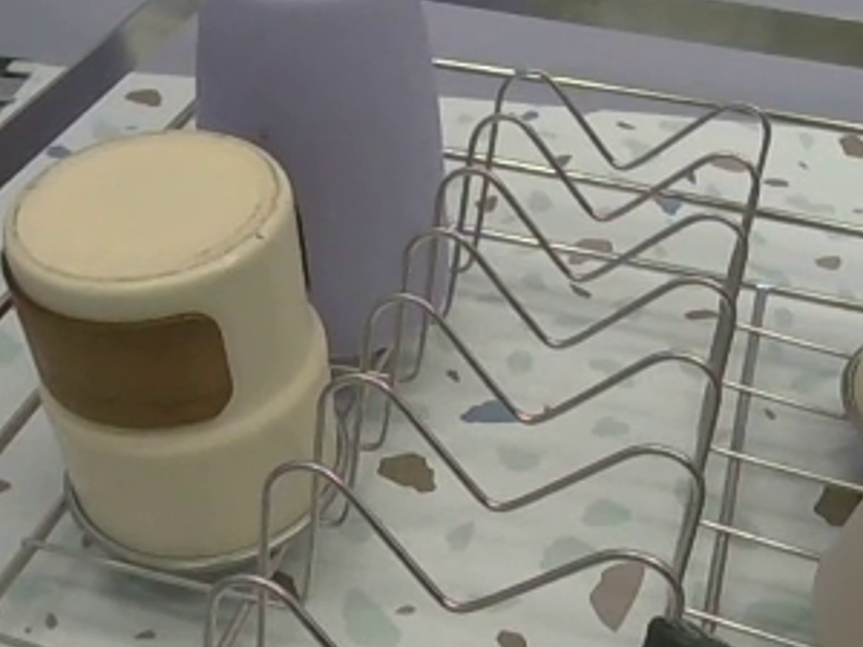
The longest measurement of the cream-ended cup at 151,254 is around 105 millimetres.
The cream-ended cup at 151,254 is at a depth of 235 millimetres.
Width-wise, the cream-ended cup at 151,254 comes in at 64 millimetres.
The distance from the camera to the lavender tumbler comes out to 282 millimetres.
